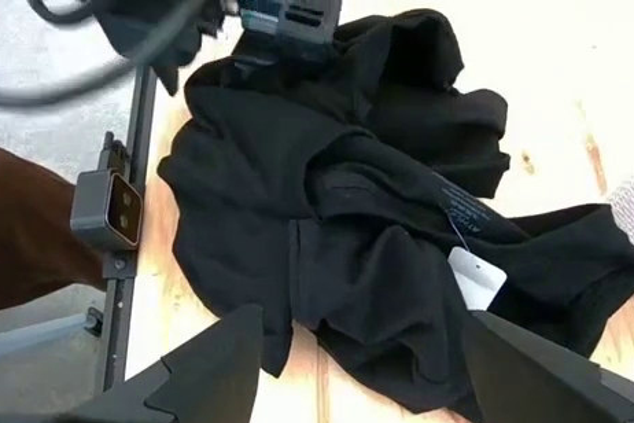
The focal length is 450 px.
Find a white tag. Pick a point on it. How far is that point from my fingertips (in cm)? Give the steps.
Where the fingertips would meet: at (366, 327), depth ≈ 10.9 cm
White tag: at (475, 279), depth ≈ 27.8 cm
Forward = object depth − fingertip depth = 27.8 − 10.9 = 16.9 cm
Right of the fingertips ≈ 8.5 cm
Down from the fingertips ≈ -0.1 cm
Total distance = √(forward² + right² + down²) = √(16.9² + 8.5² + (-0.1)²) = 18.9 cm
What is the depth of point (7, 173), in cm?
59.5
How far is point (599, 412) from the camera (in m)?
0.062
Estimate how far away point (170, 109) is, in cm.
39.5
